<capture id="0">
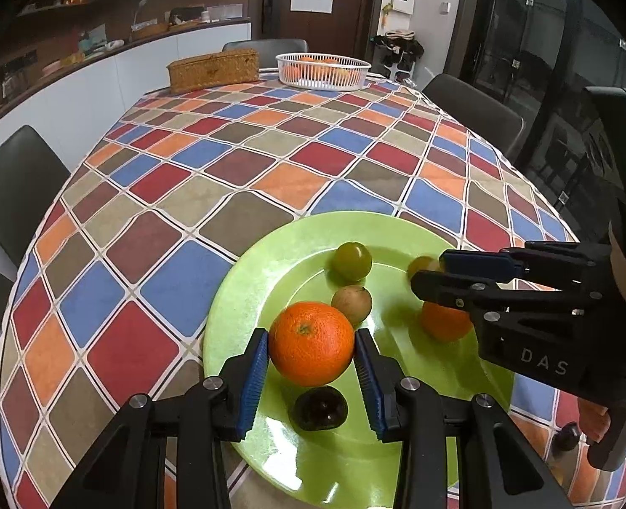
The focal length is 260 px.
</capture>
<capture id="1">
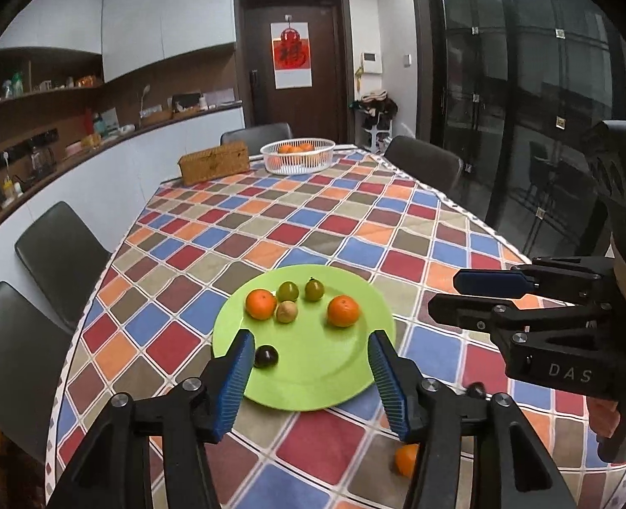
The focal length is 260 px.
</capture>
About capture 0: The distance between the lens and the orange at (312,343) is 101 millimetres.
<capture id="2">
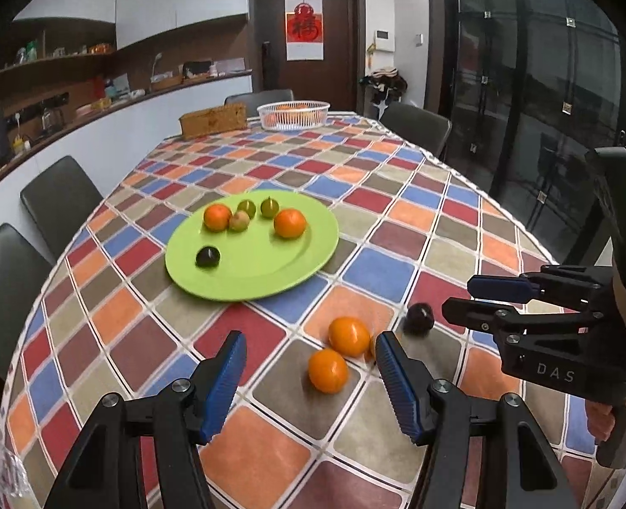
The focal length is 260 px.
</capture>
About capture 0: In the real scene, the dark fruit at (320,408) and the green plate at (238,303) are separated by 83 millimetres, point to point.
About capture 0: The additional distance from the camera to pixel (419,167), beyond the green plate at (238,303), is 173 millimetres.
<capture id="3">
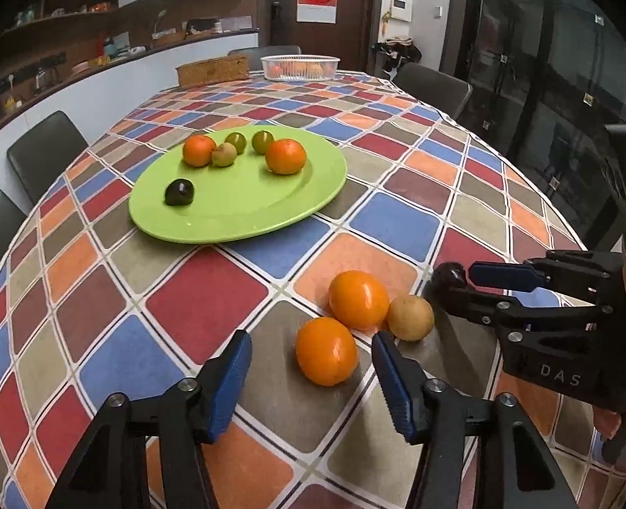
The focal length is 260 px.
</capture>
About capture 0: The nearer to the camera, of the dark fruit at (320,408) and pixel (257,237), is the dark fruit at (320,408).
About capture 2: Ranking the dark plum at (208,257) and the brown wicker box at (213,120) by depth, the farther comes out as the brown wicker box.
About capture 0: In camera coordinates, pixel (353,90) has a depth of 581 millimetres.
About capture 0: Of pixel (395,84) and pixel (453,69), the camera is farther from pixel (453,69).
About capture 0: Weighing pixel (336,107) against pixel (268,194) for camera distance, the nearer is pixel (268,194).
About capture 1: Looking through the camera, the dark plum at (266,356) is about 261 millimetres away.
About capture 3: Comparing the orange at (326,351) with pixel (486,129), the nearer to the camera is the orange at (326,351).
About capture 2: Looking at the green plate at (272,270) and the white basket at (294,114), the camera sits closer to the green plate.
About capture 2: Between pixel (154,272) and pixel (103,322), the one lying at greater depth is pixel (154,272).
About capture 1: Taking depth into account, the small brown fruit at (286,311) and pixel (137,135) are 1923 millimetres apart.
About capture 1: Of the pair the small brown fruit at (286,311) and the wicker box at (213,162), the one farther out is the wicker box.
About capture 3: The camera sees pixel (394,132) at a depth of 379 millimetres.
